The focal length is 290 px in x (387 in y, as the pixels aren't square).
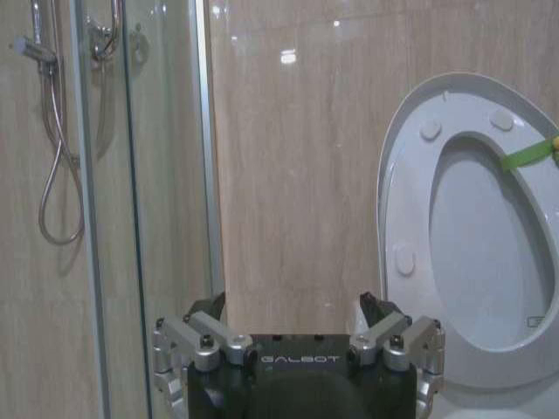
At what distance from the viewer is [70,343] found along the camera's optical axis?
0.944 meters

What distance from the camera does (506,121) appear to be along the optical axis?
52.7 cm

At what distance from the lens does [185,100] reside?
0.840 metres

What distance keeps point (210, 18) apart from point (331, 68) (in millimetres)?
387

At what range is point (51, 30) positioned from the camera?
883 millimetres

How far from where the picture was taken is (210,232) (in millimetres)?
852

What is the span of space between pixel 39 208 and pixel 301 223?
0.794 metres

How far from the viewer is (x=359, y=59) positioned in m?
0.861

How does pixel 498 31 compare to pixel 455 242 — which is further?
pixel 498 31

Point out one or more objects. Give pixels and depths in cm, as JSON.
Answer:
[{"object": "lid", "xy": [488, 253], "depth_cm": 53.3}]

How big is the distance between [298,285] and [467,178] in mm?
507

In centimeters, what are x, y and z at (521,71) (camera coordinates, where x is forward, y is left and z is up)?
(80.0, -68.5, 30.5)

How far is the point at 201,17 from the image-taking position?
835 millimetres

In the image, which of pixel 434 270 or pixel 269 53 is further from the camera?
pixel 269 53

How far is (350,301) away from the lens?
0.856 meters

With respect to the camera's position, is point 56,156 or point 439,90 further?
point 56,156

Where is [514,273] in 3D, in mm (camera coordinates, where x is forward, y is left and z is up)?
(526, -436, -84)

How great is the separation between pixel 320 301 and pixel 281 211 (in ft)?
0.789
